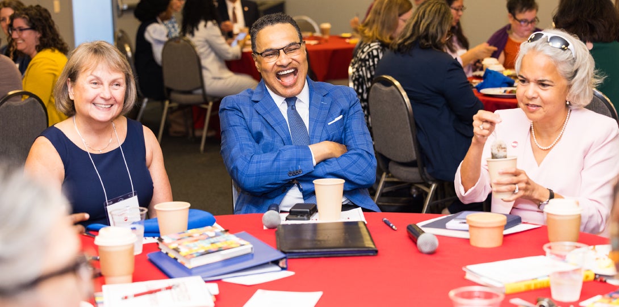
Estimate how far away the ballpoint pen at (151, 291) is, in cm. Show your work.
Edges: (121, 298), (174, 286)
Real span parallel to the image plane ≈ 11.7 cm
Apparent span = sqrt((174 - 121)^2 + (298 - 286)^2) = 54 px
Focal length ≈ 670 px
Distance = focal length * real span / apparent span = 670 * 11.7 / 54 = 145.2 cm
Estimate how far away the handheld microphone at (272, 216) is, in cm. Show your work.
Edges: (272, 204), (272, 228)
Real span parallel to the image plane ≈ 7.3 cm
Apparent span = 228 - 204 = 24 px
Distance = focal length * real span / apparent span = 670 * 7.3 / 24 = 203.8 cm
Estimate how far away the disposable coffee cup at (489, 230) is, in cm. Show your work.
Edges: (466, 222), (506, 222)
Real span parallel to the image plane ≈ 10.8 cm
Apparent span = 506 - 466 = 40 px
Distance = focal length * real span / apparent span = 670 * 10.8 / 40 = 180.9 cm
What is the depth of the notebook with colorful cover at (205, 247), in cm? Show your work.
Edges: (158, 240), (252, 251)
Real span parallel to the image plane ≈ 23.7 cm
Apparent span = sqrt((252 - 158)^2 + (251 - 240)^2) = 95 px
Distance = focal length * real span / apparent span = 670 * 23.7 / 95 = 167.1 cm
